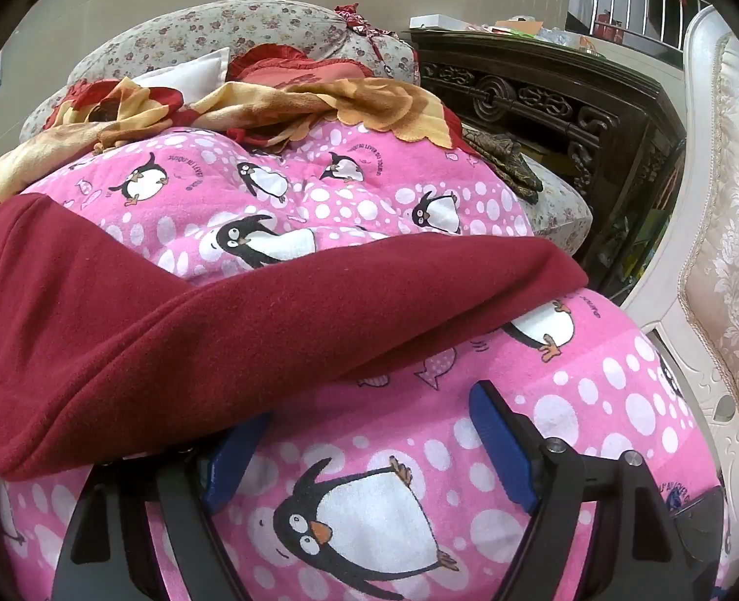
Tell me the distance between the camera and the spot at column 437, row 121. I need it in metres. Leave out the unit.
Answer:
0.274
Guess how far the spot at column 452, row 504 is from the lens. I need it in metres. Leave out the unit.
Answer:
0.083
What distance separates the spot at column 186, row 298 from the spot at column 437, row 121 (metres)? Leave out the unit.
Answer:
0.301
Need depth of the spot at column 145, row 271 from the camera. I need it in metres. Leave out the unit.
Answer:
0.116
Let me know the depth of the spot at column 473, row 122. I need it in metres. Leave out the unit.
Answer:
0.807
